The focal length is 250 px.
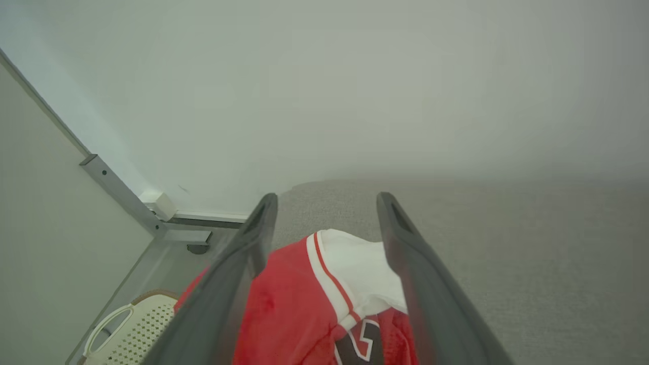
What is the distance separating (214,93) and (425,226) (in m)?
0.455

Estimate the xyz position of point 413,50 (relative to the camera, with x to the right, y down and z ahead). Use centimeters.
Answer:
(13.5, -21.9, 36.7)

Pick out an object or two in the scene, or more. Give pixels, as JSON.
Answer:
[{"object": "cream perforated laundry basket", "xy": [132, 324]}, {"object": "garment", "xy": [299, 303]}, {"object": "grey metal frame leg", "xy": [122, 195]}]

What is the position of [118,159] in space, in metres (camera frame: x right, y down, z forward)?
(-0.588, -0.099, 0.675)

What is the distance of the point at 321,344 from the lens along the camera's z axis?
0.525 feet

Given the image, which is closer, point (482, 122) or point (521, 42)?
point (521, 42)

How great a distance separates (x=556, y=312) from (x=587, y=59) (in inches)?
14.34

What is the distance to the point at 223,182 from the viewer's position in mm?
648

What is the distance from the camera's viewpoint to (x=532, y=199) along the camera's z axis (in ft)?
0.999

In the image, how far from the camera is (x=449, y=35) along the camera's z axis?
0.344 m

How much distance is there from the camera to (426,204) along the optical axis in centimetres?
32.6

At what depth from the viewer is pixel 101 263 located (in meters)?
0.588

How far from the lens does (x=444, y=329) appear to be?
0.062m

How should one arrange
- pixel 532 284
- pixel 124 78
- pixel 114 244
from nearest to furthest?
pixel 532 284 → pixel 124 78 → pixel 114 244

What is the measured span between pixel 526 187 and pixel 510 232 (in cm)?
10.9

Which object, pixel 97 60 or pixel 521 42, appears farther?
pixel 97 60

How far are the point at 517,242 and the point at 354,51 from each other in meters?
0.347

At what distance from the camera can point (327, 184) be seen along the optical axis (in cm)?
40.9
